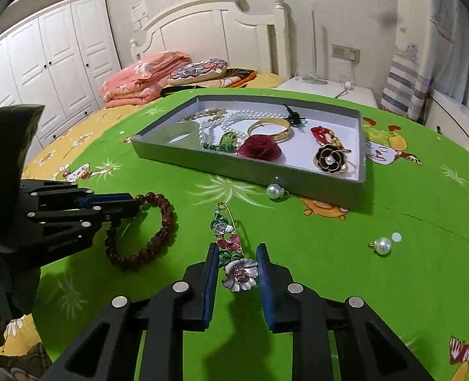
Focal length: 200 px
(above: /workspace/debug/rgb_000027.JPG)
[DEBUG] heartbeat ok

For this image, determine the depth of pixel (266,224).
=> about 162 mm
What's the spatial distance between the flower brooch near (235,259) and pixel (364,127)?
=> about 292 mm
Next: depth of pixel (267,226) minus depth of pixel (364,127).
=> about -101 mm
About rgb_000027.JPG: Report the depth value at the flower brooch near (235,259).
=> about 115 mm
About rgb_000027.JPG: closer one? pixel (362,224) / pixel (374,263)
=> pixel (374,263)
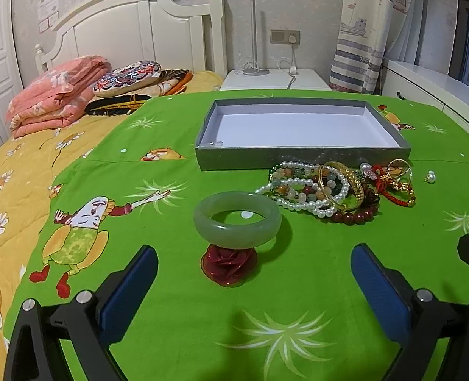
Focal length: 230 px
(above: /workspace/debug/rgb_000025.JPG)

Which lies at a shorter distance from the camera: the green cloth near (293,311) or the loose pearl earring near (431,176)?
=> the green cloth
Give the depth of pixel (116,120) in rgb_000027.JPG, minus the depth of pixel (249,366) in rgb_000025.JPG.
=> 921 mm
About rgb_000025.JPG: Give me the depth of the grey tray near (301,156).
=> about 270 mm
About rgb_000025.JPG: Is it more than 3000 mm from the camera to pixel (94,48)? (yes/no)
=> no
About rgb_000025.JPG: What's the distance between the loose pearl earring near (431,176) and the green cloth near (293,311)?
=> about 263 mm
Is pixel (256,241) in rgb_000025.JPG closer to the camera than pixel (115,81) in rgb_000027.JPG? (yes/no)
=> yes
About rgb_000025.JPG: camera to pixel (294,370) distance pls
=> about 124 mm
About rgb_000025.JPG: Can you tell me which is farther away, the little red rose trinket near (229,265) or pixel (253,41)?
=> pixel (253,41)
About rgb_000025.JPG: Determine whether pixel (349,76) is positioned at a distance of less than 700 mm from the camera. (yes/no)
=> no
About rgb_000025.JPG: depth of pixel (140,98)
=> about 914 mm
